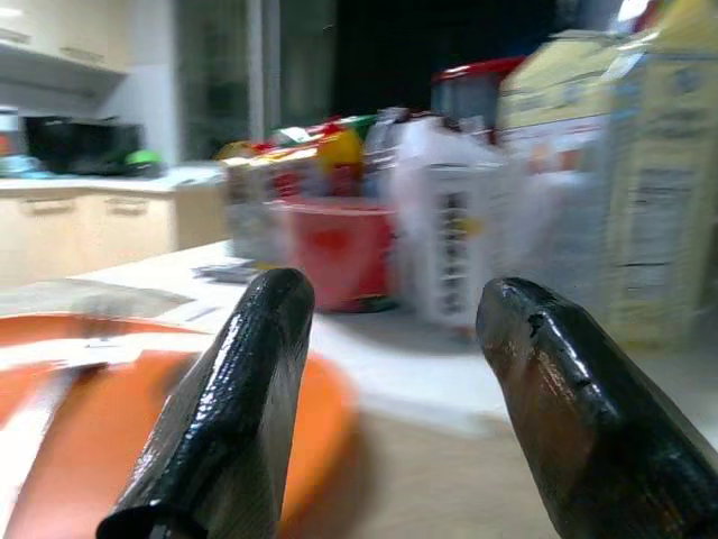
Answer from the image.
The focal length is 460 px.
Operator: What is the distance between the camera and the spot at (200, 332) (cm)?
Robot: about 27 cm
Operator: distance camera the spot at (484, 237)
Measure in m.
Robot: about 0.27 m
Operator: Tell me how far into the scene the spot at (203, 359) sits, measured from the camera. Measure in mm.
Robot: about 65 mm
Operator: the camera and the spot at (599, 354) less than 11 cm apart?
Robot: yep
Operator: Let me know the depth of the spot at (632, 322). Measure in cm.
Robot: about 29 cm
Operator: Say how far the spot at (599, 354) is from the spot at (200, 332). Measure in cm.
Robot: about 25 cm
